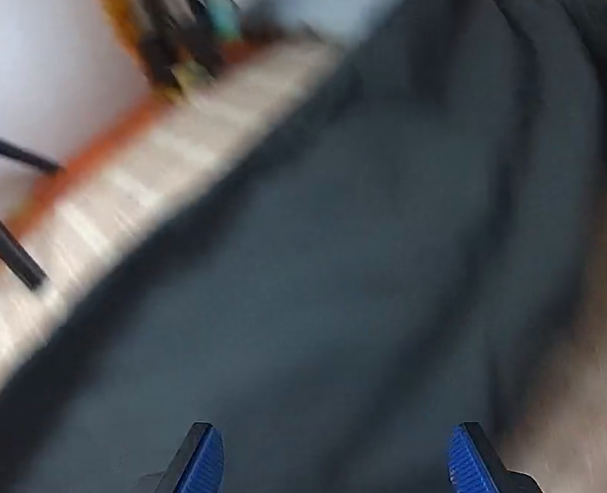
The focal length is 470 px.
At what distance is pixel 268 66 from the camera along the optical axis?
39.8 cm

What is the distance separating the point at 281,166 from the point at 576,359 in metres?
0.177

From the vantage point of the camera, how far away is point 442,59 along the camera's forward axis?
11.22 inches

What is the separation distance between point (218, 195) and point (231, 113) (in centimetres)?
13.1

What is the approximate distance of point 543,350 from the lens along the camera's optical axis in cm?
16.4

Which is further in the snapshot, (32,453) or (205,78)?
(205,78)

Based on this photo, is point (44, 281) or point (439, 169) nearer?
point (439, 169)

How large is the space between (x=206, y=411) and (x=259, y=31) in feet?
1.266

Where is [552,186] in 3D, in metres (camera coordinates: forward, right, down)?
(0.194, 0.115, -0.031)

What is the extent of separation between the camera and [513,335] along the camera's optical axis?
0.168 m

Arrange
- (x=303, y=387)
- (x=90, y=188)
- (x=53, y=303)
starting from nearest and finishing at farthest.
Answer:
(x=303, y=387)
(x=53, y=303)
(x=90, y=188)

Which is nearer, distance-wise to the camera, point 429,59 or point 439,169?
point 439,169

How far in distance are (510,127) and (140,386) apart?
0.228 meters

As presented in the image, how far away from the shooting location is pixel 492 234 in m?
0.190

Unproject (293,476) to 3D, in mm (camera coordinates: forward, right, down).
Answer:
(154, -5, 83)

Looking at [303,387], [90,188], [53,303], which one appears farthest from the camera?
[90,188]

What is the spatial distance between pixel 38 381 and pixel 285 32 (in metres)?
0.367

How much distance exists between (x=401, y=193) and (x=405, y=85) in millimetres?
108

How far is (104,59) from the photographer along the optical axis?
398 millimetres

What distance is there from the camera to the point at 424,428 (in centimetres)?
15.5

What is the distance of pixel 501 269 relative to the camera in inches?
7.14

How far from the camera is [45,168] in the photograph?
0.395 m

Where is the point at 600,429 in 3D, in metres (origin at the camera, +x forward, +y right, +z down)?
(0.137, 0.111, 0.065)
